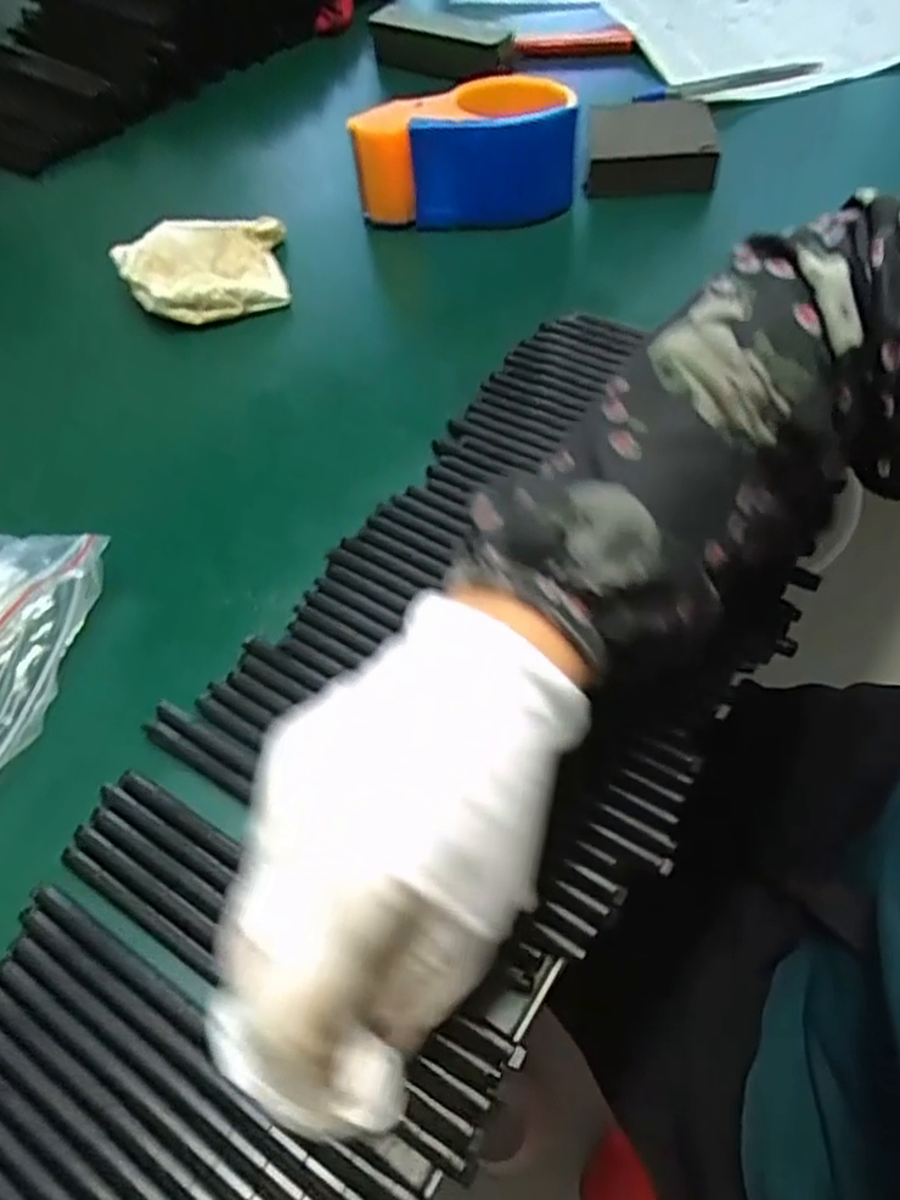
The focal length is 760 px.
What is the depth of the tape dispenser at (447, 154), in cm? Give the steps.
Opposite edges: (352, 153), (575, 145)
True size ≈ 13.8 cm
Size in the image = sqrt((575 - 352)^2 + (153 - 145)^2) = 223 px
Depth = focal length * true size / size in the image = 760 * 13.8 / 223 = 47.0 cm
